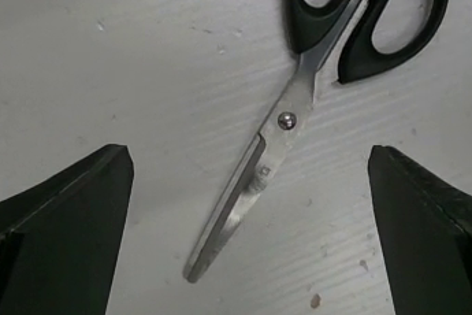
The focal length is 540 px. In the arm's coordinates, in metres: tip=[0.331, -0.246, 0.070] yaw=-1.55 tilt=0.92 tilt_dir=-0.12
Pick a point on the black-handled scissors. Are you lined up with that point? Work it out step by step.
Black-handled scissors: at (315, 28)
Going straight down, the gripper lands at: (228, 143)
Gap right in the picture ≈ 0.033 m
Gap up in the picture ≈ 0.043 m
Picture right, in the arm's axes = (cos(yaw), sin(yaw)) = (cos(-1.55), sin(-1.55)) = (0.021, -1.000)
Picture up, in the arm's axes = (-sin(yaw), cos(yaw)) = (1.000, 0.021)
Move = gap right × picture right + gap up × picture up = 0.033 × (0.021, -1.000) + 0.043 × (1.000, 0.021) = (0.044, -0.032) m
Target = tip + move = (0.331, -0.246) + (0.044, -0.032) = (0.375, -0.278) m
Distance to move = √(0.044² + (-0.032)²) = 0.054 m
Lined up (within 0.02 m)? 0.054 ≥ 0.02, so no
